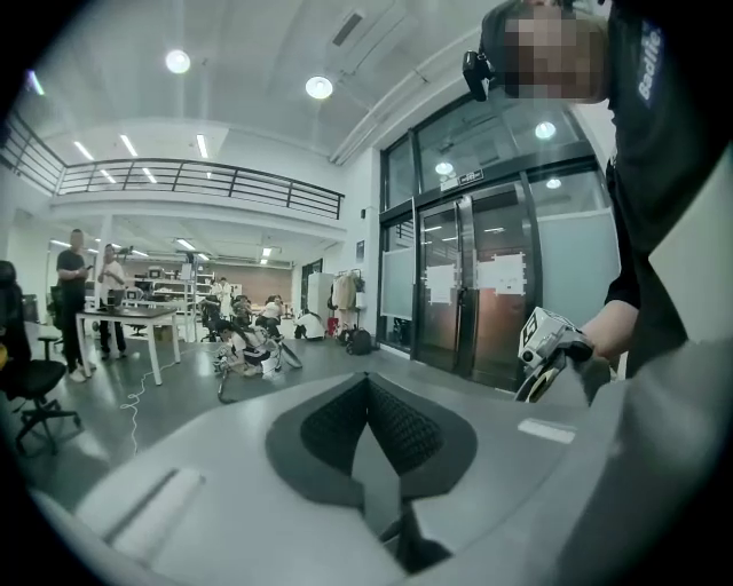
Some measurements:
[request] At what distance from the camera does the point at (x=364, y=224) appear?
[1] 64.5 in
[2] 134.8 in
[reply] [2] 134.8 in
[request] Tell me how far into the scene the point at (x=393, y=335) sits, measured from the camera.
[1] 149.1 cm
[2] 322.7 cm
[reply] [2] 322.7 cm
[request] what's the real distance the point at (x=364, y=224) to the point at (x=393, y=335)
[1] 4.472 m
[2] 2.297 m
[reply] [2] 2.297 m
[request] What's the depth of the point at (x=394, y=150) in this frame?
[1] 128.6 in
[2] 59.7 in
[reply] [1] 128.6 in
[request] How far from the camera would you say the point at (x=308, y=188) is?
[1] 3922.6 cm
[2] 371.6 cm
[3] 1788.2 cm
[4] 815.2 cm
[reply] [2] 371.6 cm
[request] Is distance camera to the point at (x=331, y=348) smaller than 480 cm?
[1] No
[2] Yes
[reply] [2] Yes
